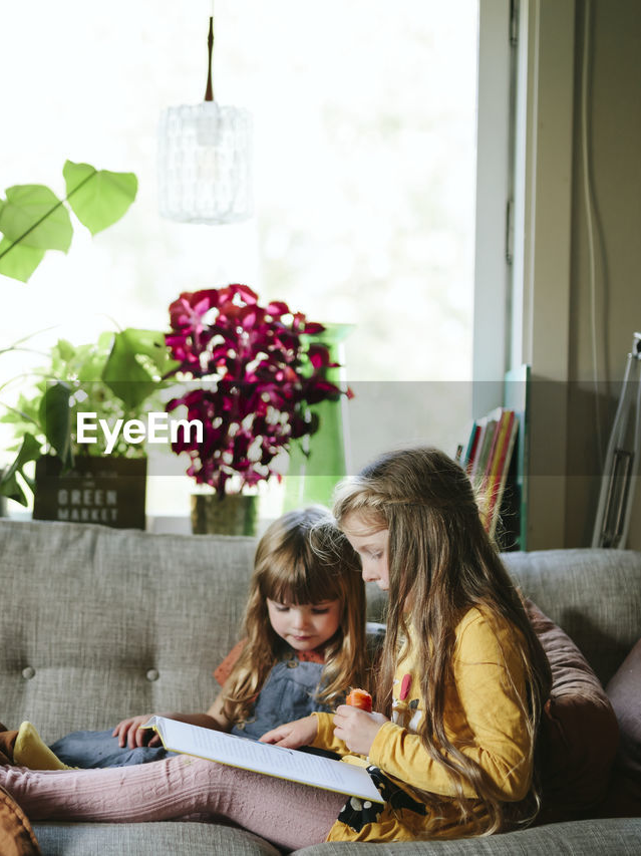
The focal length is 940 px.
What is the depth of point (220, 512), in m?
2.055
